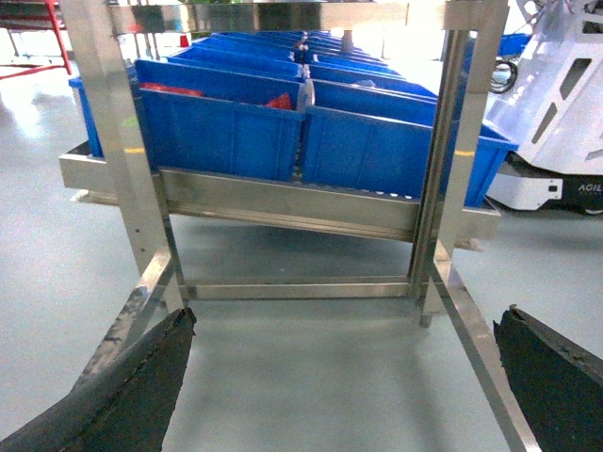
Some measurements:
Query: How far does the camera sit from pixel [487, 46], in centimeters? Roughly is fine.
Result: Depth: 58 cm.
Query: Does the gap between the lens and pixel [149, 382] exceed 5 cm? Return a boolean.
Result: true
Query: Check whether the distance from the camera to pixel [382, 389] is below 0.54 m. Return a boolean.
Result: false
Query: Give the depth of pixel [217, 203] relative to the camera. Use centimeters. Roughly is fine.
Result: Depth: 84 cm.
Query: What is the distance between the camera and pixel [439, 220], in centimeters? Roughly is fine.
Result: 74 cm or so.
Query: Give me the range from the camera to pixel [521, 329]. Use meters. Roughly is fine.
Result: 0.09 m or so.
